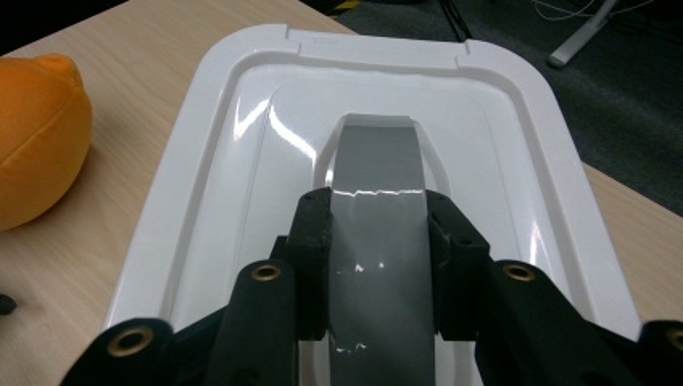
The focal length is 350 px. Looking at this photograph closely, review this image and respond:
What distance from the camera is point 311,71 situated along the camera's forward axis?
0.230m

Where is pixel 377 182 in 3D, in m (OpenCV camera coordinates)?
(0.011, -0.003, 0.100)

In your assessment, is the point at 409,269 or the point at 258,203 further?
the point at 258,203

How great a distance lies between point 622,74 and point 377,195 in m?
1.810

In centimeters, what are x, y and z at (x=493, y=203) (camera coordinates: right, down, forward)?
(8.4, 0.5, 19.1)

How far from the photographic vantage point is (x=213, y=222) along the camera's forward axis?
0.179 metres

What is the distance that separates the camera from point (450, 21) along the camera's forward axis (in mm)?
1526

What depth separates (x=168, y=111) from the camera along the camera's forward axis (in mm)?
355

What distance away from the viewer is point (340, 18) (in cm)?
149.6

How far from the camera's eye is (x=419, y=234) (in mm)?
90

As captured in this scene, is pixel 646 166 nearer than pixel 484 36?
Yes

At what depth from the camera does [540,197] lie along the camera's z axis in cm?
19.3

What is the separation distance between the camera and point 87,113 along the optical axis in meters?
0.283

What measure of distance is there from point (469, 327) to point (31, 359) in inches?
11.71

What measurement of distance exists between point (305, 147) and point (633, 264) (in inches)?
12.02

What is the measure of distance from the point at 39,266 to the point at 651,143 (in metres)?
1.660

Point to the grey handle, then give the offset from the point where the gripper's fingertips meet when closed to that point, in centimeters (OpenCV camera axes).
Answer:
(379, 179), offset (0.2, -1.3, -1.0)

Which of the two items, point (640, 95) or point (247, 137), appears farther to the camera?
point (640, 95)
